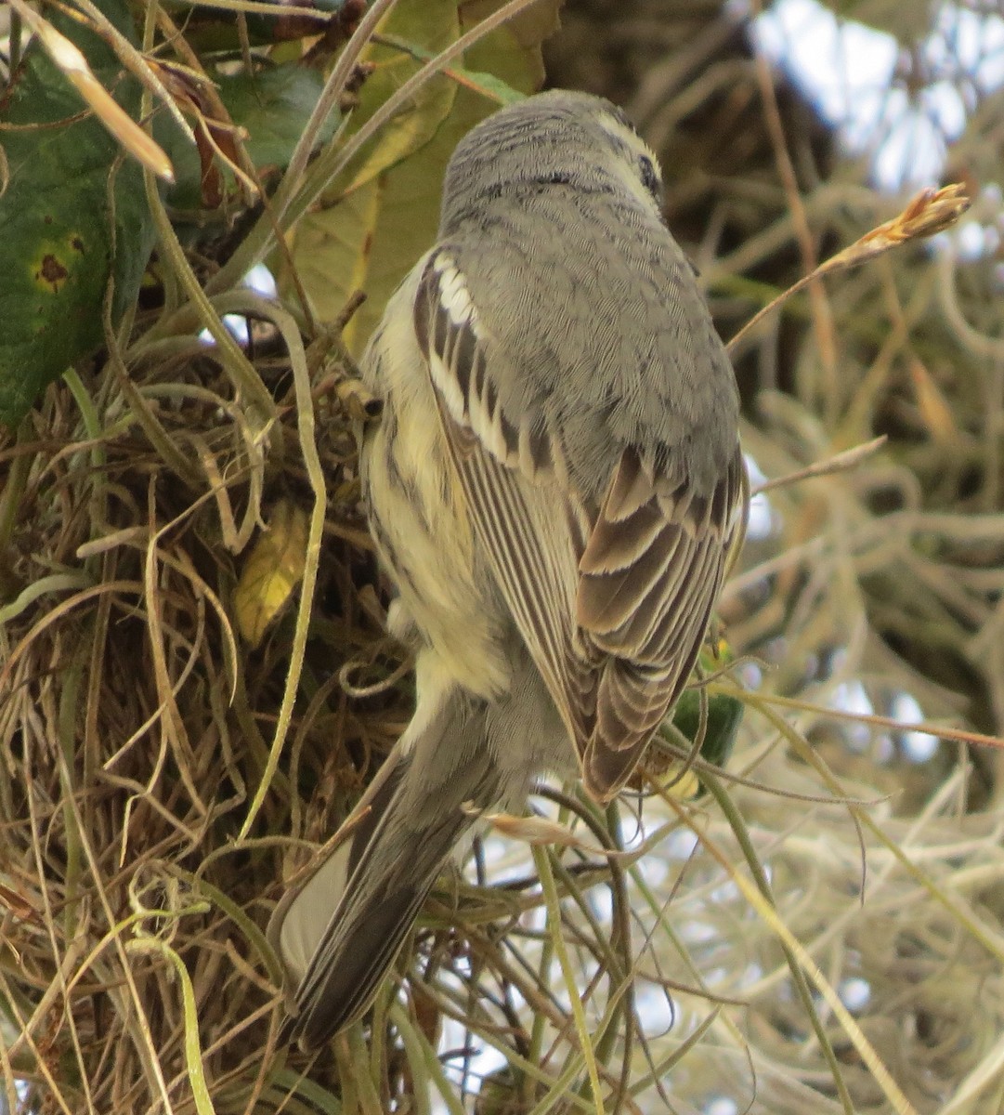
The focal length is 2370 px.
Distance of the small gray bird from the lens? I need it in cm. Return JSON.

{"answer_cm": 29.7}

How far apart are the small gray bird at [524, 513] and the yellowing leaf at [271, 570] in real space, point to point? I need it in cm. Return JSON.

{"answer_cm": 3.3}

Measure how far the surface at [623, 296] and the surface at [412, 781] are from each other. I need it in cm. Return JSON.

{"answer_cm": 7.1}

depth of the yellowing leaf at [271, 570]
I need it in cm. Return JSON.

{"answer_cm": 28.6}

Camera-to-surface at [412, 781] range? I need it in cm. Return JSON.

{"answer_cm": 29.3}

